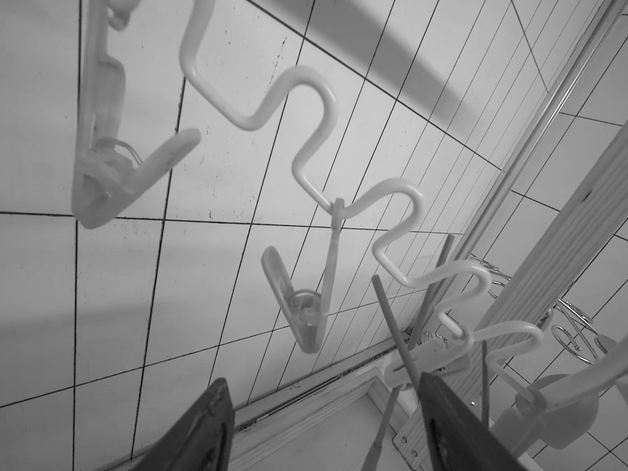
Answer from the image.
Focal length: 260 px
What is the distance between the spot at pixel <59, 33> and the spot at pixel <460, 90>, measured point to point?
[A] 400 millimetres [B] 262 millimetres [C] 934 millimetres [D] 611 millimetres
[A] 400 millimetres
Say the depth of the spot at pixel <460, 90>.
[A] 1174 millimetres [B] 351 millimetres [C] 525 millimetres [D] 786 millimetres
[B] 351 millimetres
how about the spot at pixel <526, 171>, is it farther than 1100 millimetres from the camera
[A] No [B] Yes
[A] No
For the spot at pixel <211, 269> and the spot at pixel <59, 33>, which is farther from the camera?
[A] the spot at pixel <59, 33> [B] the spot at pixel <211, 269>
[B] the spot at pixel <211, 269>
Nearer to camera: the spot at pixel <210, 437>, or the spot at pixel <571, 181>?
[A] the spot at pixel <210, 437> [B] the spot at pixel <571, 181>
[A] the spot at pixel <210, 437>
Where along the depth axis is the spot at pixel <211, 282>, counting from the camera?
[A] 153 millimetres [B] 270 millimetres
[B] 270 millimetres
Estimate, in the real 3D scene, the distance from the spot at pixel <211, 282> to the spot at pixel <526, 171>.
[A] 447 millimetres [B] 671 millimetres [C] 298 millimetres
[B] 671 millimetres
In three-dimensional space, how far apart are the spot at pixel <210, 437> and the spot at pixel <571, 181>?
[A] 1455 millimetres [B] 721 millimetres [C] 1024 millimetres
[B] 721 millimetres
